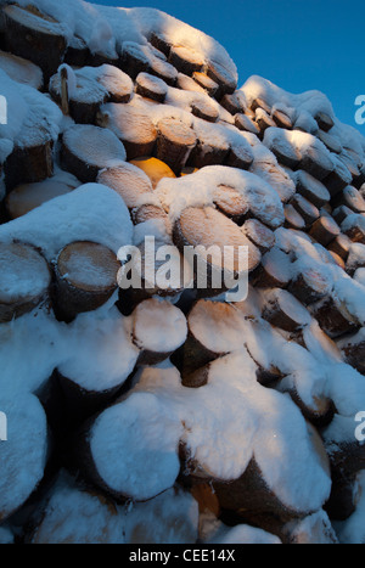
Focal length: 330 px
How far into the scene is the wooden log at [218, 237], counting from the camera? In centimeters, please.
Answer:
roughly 134.0 centimeters
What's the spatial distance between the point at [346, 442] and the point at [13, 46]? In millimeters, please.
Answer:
roughly 2208 millimeters
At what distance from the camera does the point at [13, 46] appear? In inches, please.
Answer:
roughly 59.4 inches
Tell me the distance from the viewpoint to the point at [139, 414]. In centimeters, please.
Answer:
roughly 96.4 centimeters
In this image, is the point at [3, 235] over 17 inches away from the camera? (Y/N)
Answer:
Y
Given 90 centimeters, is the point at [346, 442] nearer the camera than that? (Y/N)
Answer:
N
